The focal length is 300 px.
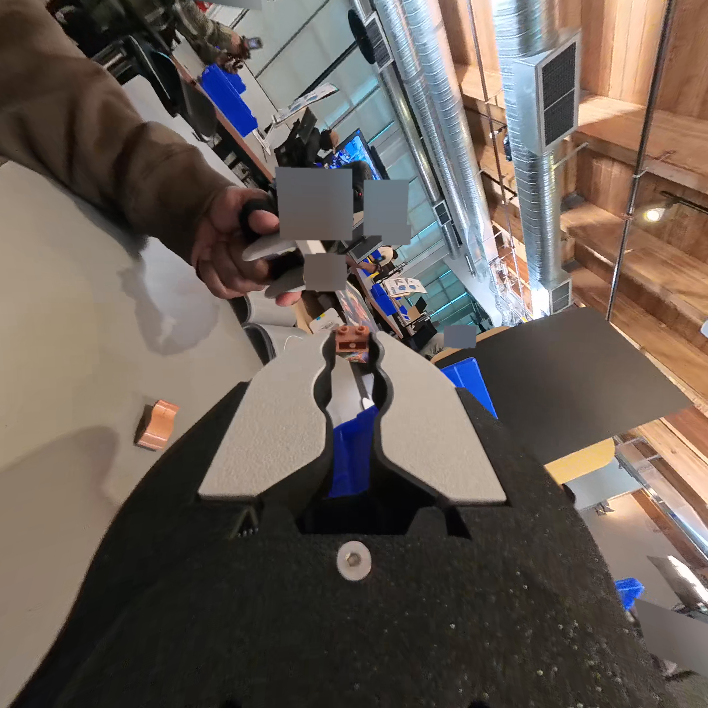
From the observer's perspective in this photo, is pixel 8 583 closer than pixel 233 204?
Yes

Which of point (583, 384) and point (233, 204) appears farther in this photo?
point (583, 384)

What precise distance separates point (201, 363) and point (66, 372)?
4.42 inches

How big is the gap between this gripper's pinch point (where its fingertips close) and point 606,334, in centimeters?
80.7

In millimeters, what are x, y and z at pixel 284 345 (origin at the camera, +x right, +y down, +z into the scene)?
(-98, -12, 415)

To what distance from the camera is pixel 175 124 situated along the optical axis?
60.0 centimetres

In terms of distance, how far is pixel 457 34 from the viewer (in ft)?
13.263

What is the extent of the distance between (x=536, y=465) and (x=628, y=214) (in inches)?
138.75

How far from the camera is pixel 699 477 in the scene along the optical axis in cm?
447.1

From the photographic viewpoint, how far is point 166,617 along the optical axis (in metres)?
0.043

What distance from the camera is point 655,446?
4.839 meters

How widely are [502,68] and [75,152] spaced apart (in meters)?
3.344

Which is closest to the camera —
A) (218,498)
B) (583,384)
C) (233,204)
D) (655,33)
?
(218,498)

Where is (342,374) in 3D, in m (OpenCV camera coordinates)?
(-0.025, 0.043, 0.630)

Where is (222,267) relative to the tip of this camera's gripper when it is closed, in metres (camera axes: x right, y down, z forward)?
(-0.116, -0.068, 0.120)

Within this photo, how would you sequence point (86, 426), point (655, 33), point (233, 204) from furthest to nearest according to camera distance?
1. point (655, 33)
2. point (233, 204)
3. point (86, 426)

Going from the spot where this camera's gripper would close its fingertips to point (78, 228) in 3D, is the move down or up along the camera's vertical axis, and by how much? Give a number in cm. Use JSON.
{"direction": "up", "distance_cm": 10.3}

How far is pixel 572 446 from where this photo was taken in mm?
557

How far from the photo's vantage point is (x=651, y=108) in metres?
1.875

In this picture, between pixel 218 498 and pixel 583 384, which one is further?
pixel 583 384

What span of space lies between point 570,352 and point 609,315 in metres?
3.979

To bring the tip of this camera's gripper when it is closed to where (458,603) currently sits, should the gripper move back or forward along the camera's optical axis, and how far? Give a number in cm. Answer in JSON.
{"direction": "back", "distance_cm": 9.9}

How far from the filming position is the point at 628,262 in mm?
3162

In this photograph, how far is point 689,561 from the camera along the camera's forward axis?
4879 mm

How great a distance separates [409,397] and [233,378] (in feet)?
0.928

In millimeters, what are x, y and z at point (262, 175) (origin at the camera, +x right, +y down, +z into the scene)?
(-562, -1098, 1829)

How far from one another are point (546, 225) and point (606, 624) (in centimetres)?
421.2
